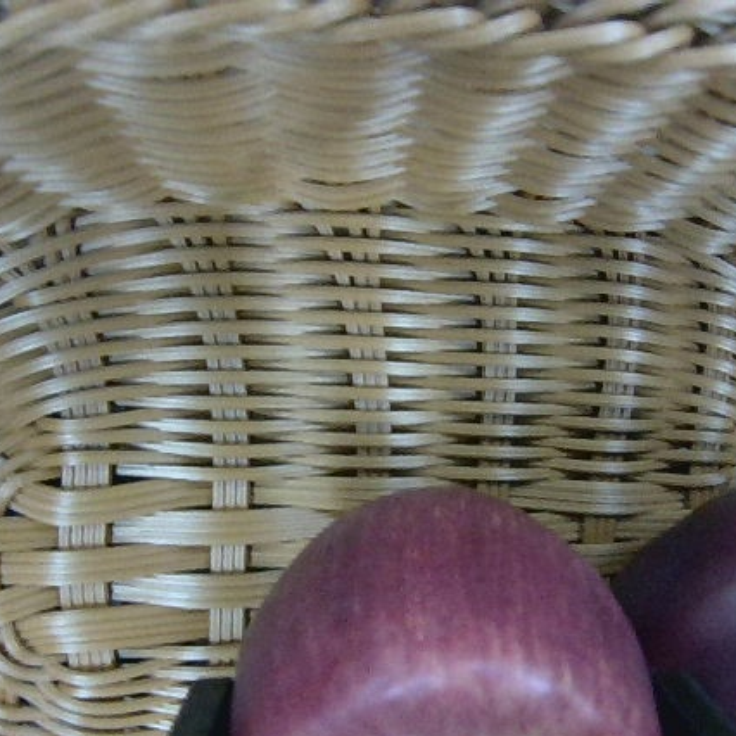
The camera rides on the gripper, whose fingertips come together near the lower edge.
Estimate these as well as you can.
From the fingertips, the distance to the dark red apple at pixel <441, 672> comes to 1.9 inches.
